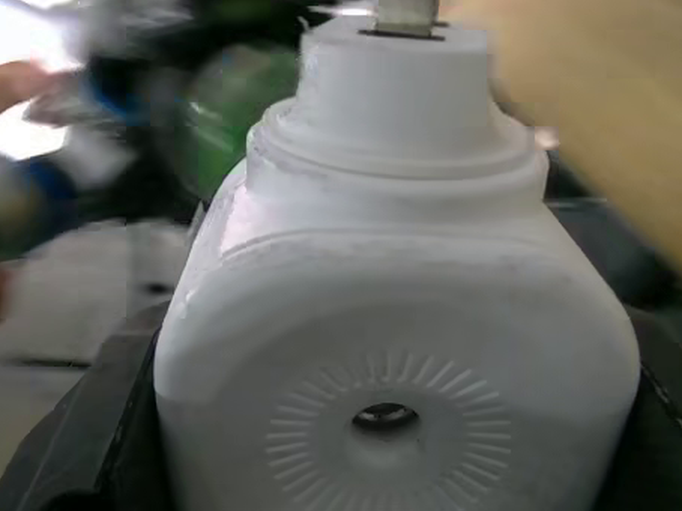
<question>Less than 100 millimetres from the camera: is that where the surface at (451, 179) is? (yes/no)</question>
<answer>yes</answer>
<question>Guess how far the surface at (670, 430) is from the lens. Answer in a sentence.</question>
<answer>The camera's distance to the surface at (670, 430) comes out to 64 millimetres.</answer>
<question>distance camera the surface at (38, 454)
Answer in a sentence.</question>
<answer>The distance between the lens and the surface at (38, 454) is 62 millimetres.</answer>
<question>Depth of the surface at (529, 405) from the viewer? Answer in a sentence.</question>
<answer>Seen from the camera, the surface at (529, 405) lies at a depth of 68 millimetres.</answer>
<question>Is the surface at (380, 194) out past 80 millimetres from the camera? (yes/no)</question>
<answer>no</answer>
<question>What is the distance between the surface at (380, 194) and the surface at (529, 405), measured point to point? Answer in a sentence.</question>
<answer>The direct distance between the surface at (380, 194) and the surface at (529, 405) works out to 30 millimetres.</answer>
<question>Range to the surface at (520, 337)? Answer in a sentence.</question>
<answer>The distance from the camera to the surface at (520, 337) is 64 millimetres.</answer>
